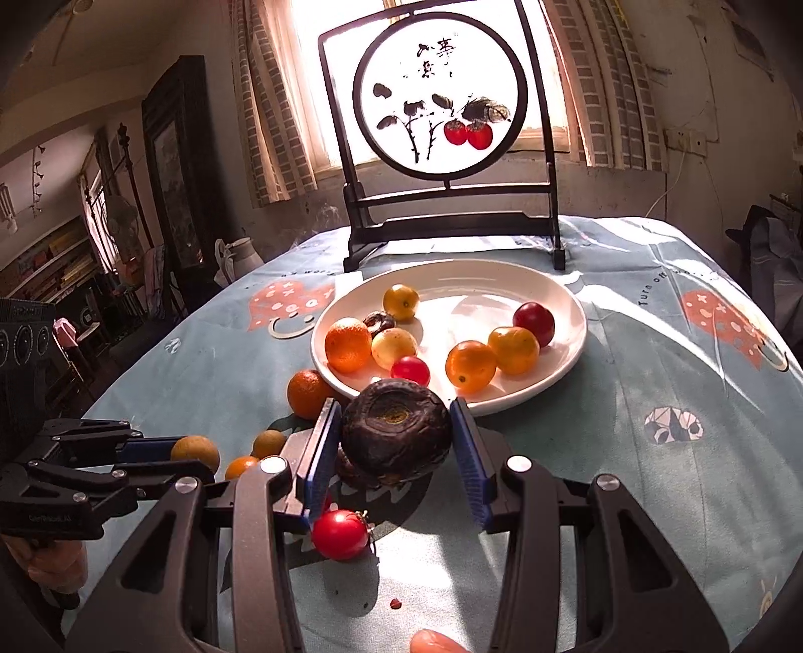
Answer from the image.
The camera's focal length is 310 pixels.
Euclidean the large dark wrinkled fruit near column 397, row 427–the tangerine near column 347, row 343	151 mm
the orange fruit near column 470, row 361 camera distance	206 mm
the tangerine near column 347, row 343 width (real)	39 mm
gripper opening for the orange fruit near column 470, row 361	36 mm
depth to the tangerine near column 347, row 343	250 mm
